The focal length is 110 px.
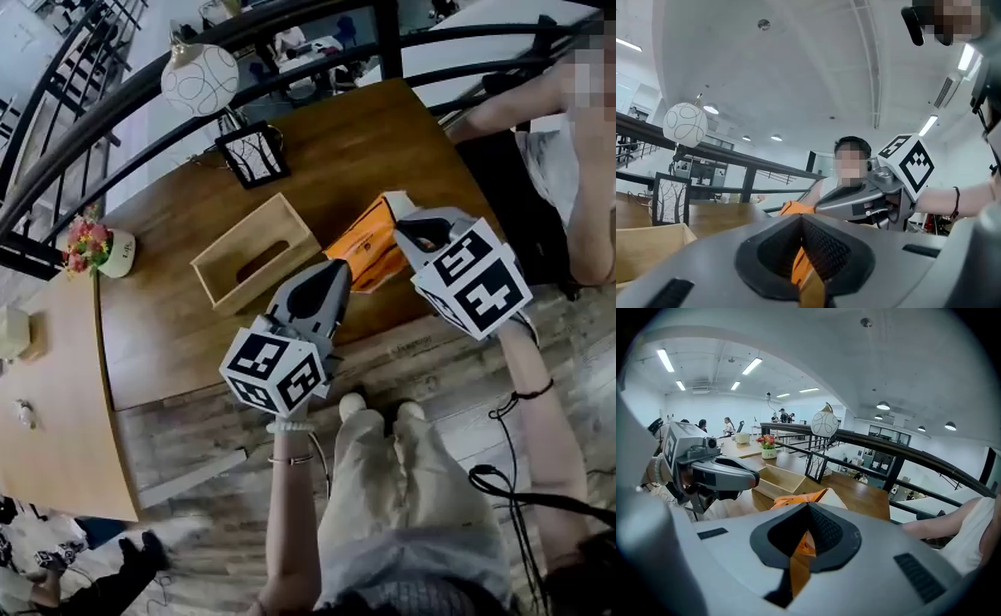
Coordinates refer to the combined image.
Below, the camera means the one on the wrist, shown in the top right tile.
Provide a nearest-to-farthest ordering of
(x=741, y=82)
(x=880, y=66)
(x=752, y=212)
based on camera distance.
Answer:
(x=752, y=212) → (x=880, y=66) → (x=741, y=82)

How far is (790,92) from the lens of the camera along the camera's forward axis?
3.342 meters

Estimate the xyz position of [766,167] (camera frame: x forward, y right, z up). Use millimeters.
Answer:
(793, -305, -99)

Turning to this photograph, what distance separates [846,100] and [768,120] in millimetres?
3489

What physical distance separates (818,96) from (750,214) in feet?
11.898

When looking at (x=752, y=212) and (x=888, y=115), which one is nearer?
(x=752, y=212)

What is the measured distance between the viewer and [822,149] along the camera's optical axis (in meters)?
6.082

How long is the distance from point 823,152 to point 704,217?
19.731ft

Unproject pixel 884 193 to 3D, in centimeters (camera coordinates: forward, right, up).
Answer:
(13.1, 9.9, -5.0)

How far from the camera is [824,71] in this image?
98.56 inches

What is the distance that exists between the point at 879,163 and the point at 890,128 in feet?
16.519

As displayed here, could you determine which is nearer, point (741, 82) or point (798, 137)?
point (741, 82)

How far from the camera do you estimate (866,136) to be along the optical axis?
4.632 m

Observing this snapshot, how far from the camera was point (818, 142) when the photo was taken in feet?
18.792

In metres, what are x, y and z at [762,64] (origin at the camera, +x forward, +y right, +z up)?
(2.407, -1.148, 2.336)

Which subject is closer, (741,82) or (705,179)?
(741,82)

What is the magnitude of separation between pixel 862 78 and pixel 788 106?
8.479 ft

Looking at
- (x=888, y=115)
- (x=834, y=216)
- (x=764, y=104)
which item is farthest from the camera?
(x=764, y=104)

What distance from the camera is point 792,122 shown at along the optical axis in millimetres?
5035

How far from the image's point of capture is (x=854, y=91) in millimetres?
2904

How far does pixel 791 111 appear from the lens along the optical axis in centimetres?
425.4

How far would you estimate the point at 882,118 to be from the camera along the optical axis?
3596mm

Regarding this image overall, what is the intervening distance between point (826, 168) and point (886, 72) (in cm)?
500.5
